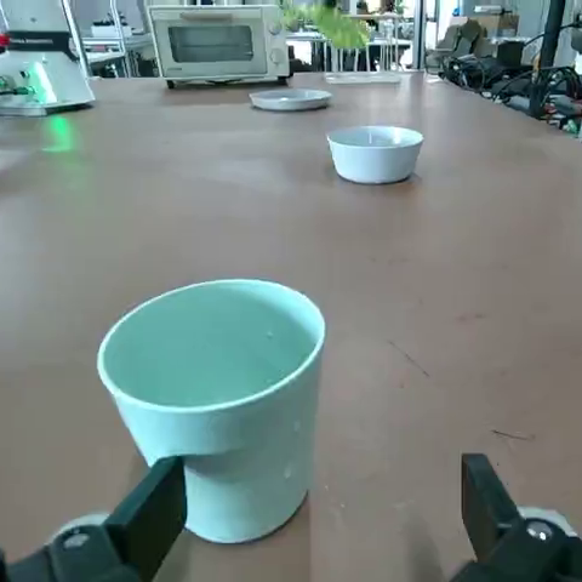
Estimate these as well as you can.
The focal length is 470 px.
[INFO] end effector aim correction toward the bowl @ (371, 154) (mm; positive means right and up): (28, 167)
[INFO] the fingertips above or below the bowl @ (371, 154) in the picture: below
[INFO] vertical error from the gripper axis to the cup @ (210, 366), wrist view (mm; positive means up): 18
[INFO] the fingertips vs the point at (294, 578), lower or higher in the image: higher
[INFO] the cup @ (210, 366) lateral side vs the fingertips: left
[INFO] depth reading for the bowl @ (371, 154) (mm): 536
